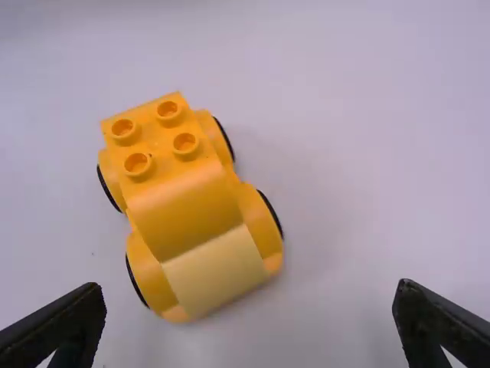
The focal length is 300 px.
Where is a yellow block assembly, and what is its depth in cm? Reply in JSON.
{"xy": [204, 241], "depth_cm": 10.1}
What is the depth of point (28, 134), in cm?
18.3
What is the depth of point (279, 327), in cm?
12.2
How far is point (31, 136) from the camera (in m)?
0.18
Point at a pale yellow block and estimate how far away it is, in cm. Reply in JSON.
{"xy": [220, 270], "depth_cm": 10.3}
